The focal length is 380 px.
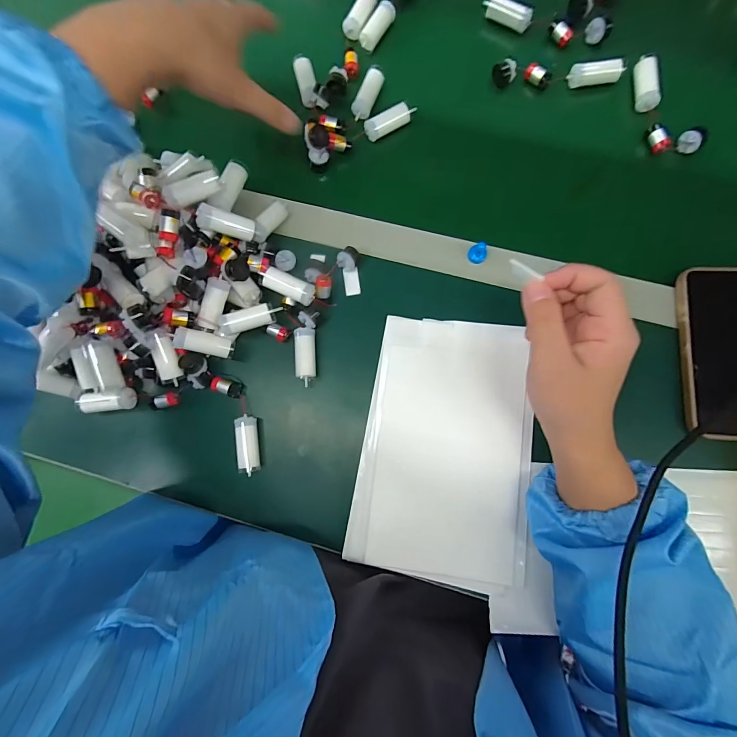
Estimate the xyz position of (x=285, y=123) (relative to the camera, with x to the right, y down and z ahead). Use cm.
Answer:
(-7.8, -22.8, 34.9)

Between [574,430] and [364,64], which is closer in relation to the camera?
[574,430]

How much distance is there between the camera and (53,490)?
0.40m

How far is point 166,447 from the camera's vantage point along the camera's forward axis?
38.4 centimetres

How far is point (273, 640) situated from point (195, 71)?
388 mm

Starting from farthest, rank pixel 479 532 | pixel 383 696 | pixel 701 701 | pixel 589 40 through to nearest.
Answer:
pixel 589 40 > pixel 479 532 > pixel 701 701 > pixel 383 696

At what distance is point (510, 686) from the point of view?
28.1cm

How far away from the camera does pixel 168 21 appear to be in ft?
0.86

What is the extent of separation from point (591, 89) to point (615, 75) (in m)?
0.02

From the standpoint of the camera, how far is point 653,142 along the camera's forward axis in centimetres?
39.8

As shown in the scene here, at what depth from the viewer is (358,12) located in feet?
1.42

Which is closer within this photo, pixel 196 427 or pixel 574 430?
pixel 574 430

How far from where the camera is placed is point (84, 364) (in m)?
0.36

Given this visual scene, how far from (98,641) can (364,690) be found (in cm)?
13.8

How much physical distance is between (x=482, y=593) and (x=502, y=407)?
0.562ft

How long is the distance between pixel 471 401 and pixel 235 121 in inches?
18.62

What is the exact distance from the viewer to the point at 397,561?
0.35m

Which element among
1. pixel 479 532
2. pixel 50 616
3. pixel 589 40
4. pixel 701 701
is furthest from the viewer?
pixel 589 40

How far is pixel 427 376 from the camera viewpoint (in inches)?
14.65

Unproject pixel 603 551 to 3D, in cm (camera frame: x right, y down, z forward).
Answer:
(16.9, 13.2, 27.0)

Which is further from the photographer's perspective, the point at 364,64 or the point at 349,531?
the point at 364,64

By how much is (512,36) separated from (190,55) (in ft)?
1.24

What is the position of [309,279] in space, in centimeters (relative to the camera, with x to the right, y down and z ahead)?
(-6.0, -9.1, 38.4)
